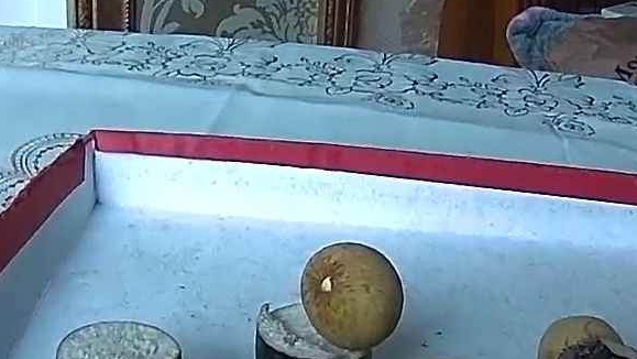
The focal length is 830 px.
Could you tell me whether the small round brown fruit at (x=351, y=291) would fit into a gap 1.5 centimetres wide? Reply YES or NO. NO
